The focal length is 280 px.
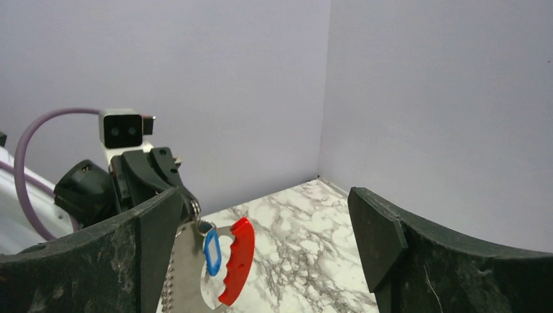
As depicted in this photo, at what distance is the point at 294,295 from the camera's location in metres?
0.618

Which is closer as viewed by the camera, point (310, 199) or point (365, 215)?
point (365, 215)

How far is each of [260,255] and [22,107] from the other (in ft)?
1.984

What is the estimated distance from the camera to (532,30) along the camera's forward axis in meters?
0.510

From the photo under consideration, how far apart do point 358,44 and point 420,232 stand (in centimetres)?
85.2

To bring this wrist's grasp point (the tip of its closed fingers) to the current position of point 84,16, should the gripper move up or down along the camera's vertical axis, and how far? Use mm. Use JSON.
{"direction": "up", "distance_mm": 302}

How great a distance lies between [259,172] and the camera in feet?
3.173

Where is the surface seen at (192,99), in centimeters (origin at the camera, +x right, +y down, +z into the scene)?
(-22.8, -15.6, 74.4)

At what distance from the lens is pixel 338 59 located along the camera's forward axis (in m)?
0.910

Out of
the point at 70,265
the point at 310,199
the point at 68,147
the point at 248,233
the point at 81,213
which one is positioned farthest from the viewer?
the point at 310,199

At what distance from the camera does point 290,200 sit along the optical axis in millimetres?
943

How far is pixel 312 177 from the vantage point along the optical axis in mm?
1128

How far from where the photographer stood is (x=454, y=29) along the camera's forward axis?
0.612 meters

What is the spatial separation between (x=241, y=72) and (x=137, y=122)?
0.514 metres

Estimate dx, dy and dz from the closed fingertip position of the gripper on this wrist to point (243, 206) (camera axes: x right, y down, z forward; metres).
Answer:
(-0.105, 0.135, 0.755)

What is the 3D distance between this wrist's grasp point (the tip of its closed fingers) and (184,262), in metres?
0.143

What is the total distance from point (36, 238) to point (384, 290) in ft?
1.654

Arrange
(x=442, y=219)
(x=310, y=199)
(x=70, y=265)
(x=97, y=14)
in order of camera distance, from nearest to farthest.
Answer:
(x=70, y=265) → (x=97, y=14) → (x=442, y=219) → (x=310, y=199)

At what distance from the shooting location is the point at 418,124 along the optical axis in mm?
733

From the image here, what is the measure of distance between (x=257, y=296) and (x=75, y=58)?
0.631 meters

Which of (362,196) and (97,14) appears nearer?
(362,196)

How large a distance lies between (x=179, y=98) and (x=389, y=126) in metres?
0.582

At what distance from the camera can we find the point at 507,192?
59.8 cm

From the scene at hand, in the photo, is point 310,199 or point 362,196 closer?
point 362,196

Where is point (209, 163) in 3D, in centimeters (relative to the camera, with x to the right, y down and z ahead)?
(-20.7, 1.5, 84.3)

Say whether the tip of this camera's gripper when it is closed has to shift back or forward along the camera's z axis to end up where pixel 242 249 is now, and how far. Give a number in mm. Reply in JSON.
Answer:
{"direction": "forward", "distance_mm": 131}

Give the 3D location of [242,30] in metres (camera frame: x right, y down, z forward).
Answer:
(-0.095, -0.341, 0.750)
